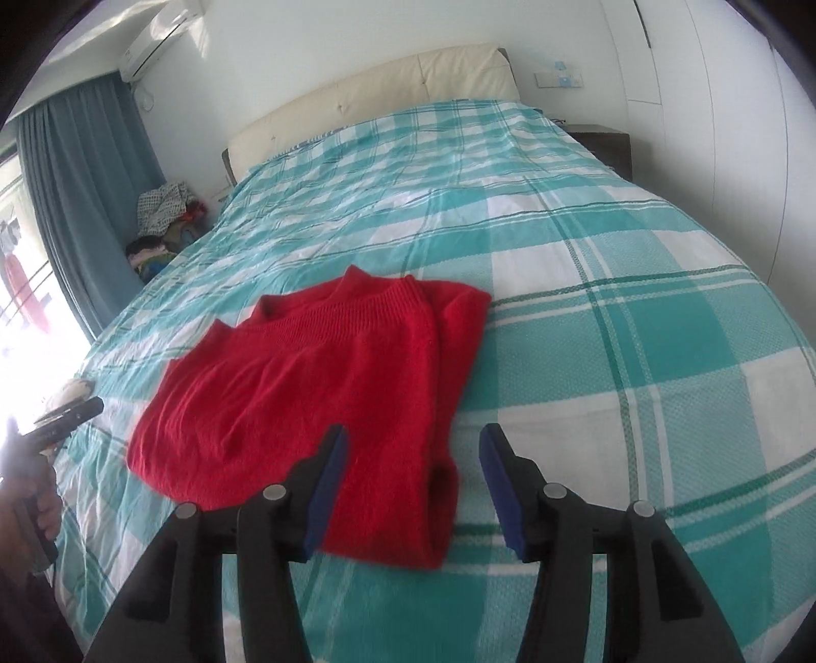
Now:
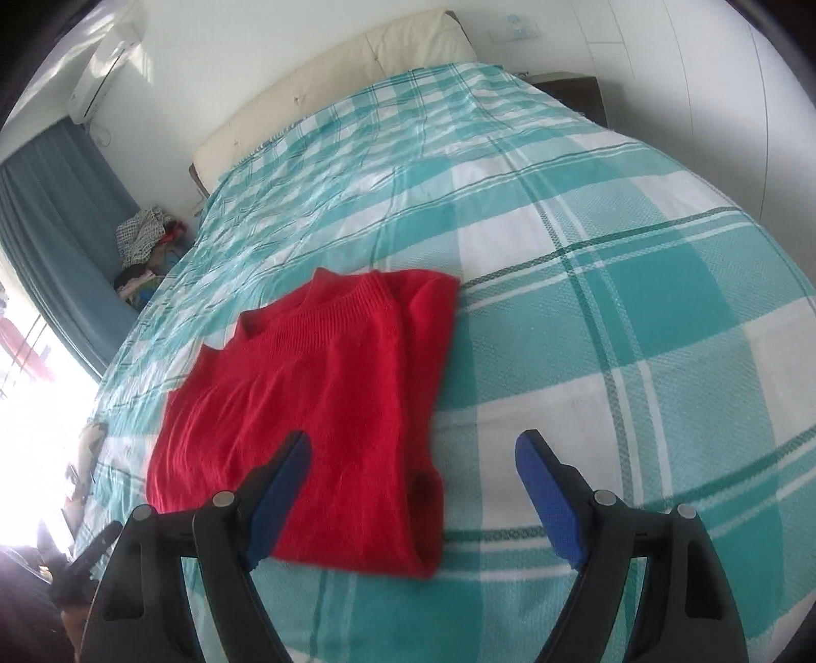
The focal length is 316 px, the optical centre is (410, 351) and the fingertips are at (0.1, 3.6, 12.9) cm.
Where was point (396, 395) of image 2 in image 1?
[424, 392]
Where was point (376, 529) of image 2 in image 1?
[390, 517]
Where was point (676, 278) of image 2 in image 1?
[686, 319]
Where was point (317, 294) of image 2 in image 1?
[347, 289]
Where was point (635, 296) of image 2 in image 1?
[650, 330]
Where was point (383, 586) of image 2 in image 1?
[383, 575]
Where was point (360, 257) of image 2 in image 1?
[392, 265]
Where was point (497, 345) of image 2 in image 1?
[521, 358]
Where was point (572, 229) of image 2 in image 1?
[598, 267]
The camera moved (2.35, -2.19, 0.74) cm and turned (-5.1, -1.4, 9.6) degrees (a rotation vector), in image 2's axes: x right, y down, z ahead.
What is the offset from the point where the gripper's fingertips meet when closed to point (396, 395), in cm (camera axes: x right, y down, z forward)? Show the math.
Same point in image 1: (424, 392)
Lens distortion: small
With the camera's turn undone = (424, 392) rotated by (5.1, 1.4, -9.6) degrees = (436, 360)
Shift in x = 436 − 396 = 40 px
Pixels from centre = 436 − 410 = 26 px
Depth = (focal length × move right − pixels from centre × move ahead) / shift = (316 × 2.35 − 26 × 0.74) / 40 = (742.6 − 19.24) / 40 = 723.36 / 40 = 18.1 cm
Right of the camera = (x − centre x) × depth / focal length = (396 − 410) × 18.1 / 316 = -0.8 cm
Down from the camera = (y − centre y) × depth / focal length = (395 − 351) × 18.1 / 316 = 2.5 cm
From the fingertips = (right, down, depth) − fingertips = (-0.8, 2.5, 18.1) − (0.1, 3.6, 12.9) = (-0.9, -1.1, 5.2) cm
Between the fingers? no
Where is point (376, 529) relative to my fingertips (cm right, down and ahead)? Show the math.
Same point in image 1: (390, 517)
Lens distortion: too large to triangulate
Depth ≈ 14.9 cm
Right of the camera ≈ -1.8 cm
Down from the camera ≈ 9.5 cm
From the fingertips = (right, down, depth) − fingertips = (-1.8, 9.5, 14.9) − (0.1, 3.6, 12.9) = (-1.9, 5.9, 2.0) cm
Between the fingers? no
